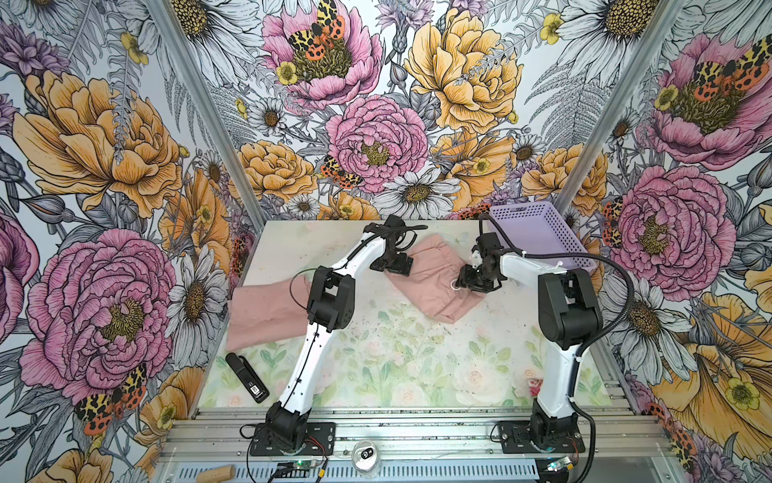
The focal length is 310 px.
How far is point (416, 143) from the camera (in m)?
1.011
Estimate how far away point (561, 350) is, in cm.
57.6
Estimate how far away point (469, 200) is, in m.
1.200
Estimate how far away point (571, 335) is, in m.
0.555
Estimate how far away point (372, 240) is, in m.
0.776
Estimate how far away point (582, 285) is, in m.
0.572
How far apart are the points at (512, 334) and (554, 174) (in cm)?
60.8
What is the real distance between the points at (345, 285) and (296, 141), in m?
0.591
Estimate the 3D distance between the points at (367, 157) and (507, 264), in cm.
59.5
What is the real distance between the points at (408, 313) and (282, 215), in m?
0.671
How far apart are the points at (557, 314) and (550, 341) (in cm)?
6.0
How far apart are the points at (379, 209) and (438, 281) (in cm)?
41.1
